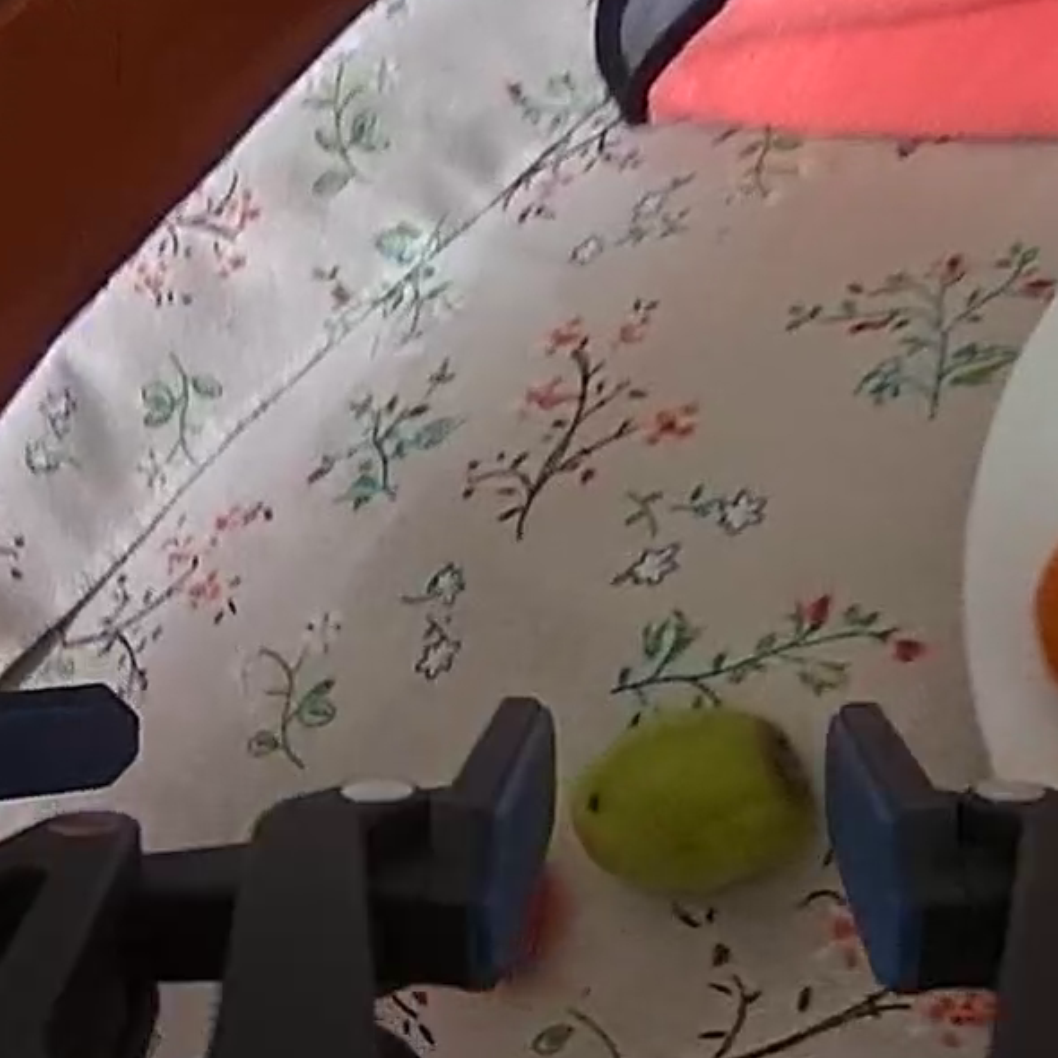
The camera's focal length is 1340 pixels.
the green fruit located at (700, 802) span across ... 1.4 in.
depth reading for the green fruit located at (700, 802) ... 7.4 in.
